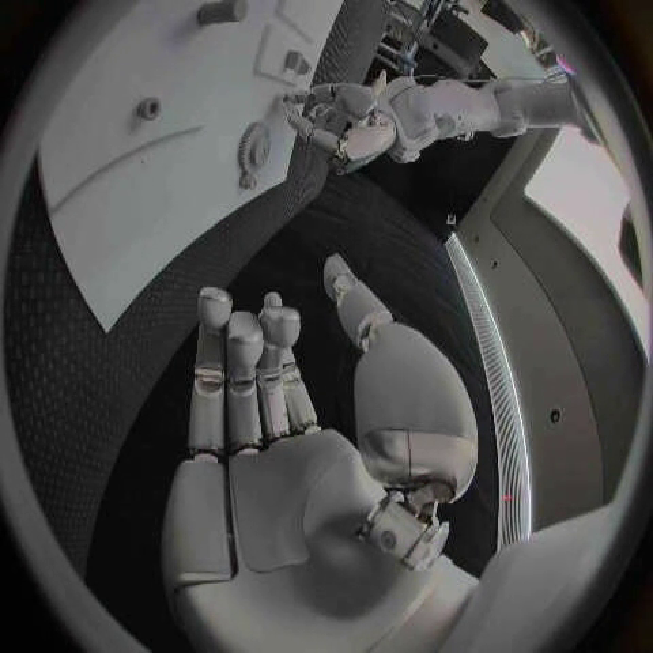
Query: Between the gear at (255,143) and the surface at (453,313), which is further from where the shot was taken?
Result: That's the surface at (453,313).
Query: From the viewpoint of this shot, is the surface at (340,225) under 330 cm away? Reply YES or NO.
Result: YES.
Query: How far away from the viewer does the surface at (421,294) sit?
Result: I'd say 143.5 cm.
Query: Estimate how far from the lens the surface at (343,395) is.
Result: Maybe 73.5 cm.
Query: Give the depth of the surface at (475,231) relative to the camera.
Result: About 200.7 cm from the camera.
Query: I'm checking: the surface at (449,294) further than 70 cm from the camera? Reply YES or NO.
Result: YES.
